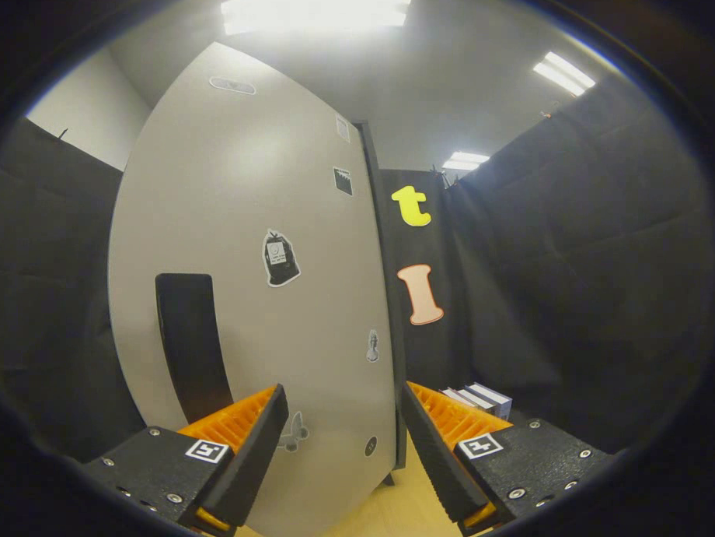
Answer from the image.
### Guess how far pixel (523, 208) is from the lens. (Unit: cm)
104 cm

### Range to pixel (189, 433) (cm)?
7 cm

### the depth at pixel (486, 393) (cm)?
54 cm

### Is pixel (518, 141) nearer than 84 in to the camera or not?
yes

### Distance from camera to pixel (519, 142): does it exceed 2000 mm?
no

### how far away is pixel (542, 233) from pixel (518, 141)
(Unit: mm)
592 mm

